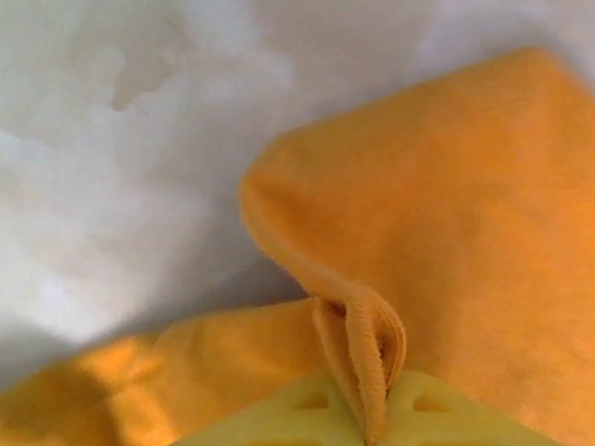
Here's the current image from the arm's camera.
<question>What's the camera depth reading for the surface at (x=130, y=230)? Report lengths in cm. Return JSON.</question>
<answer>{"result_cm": 12.6}</answer>
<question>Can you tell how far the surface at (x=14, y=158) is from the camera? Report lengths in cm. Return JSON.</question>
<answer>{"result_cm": 12.1}</answer>
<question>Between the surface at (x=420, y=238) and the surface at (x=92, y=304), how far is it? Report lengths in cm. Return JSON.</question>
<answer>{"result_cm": 6.8}</answer>
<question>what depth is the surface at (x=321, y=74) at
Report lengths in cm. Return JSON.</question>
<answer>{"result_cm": 12.8}</answer>
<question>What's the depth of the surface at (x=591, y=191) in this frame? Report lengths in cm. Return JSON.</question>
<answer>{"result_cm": 13.6}</answer>
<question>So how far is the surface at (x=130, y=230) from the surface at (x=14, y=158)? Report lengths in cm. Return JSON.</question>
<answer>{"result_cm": 2.5}</answer>
